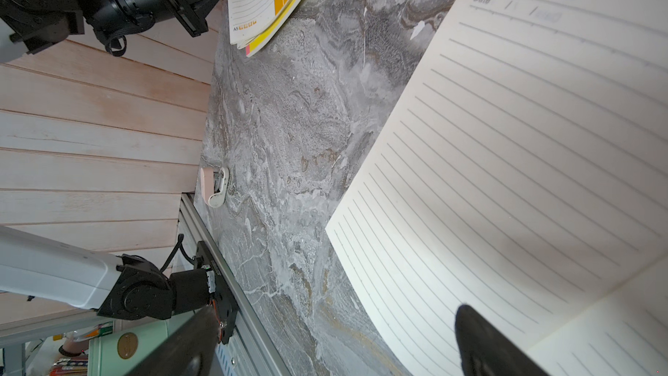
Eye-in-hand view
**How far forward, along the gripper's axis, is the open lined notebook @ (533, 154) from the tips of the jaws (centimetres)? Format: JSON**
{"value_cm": 5.9}

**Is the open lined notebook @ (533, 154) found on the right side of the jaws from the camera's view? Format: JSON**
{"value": true}

